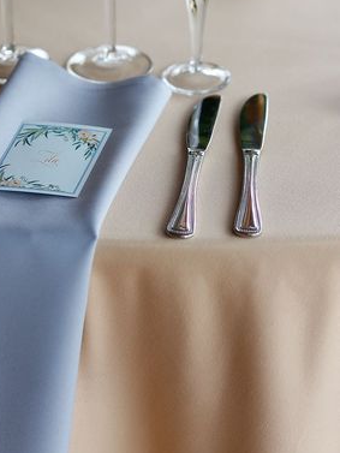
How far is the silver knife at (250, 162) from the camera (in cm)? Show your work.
Opposite edges: (253, 95), (245, 237)
Actual size parallel to the image plane ≈ 10.5 cm
Size in pixels = √((253 - 245)² + (237 - 95)²) = 142 px
Focal length ≈ 1900 px
Distance = focal length · actual size / size in pixels = 1900 · 10.5 / 142 = 140.5 cm
